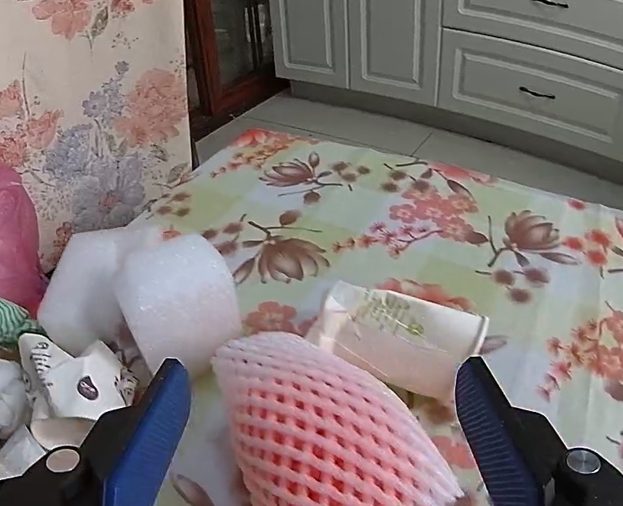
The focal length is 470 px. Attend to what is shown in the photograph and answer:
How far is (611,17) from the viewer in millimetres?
1115

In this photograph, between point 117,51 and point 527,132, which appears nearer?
point 117,51

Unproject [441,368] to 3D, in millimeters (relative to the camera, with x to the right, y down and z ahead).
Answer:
(67, 60, 235)

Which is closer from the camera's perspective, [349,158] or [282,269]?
[282,269]

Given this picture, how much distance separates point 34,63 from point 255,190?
0.342 metres

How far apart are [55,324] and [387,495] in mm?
210

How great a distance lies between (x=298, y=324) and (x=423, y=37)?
1549 mm

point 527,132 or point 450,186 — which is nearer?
point 450,186

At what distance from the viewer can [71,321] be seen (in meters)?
0.258

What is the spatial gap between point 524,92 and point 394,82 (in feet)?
1.688

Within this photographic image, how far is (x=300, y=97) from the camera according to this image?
2080 millimetres

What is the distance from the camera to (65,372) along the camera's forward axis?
22.0 centimetres

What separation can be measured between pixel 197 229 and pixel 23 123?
1.000 ft

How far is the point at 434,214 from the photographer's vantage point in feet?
1.228

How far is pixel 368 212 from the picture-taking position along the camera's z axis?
0.383 m

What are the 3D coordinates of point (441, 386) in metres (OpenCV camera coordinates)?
(0.069, 0.071, 0.237)

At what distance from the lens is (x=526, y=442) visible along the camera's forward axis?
0.079 metres

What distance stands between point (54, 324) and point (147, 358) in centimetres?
6.8

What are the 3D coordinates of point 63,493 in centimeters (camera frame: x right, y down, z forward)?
(-4.2, 4.1, 6.5)

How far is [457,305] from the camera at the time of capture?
0.983ft

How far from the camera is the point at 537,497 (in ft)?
0.219

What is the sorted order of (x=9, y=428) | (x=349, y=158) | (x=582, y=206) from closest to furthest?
(x=9, y=428)
(x=582, y=206)
(x=349, y=158)

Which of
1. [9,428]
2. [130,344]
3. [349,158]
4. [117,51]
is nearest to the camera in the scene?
[9,428]
